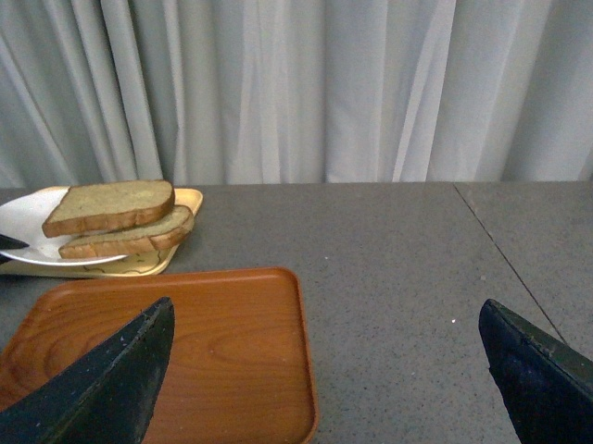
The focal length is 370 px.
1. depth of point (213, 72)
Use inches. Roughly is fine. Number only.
23
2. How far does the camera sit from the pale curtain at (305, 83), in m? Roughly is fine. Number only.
0.60
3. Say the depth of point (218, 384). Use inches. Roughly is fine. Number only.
14
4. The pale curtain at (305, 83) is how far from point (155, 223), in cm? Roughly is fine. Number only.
33
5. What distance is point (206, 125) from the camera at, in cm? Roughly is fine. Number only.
64
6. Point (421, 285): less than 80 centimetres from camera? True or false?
true
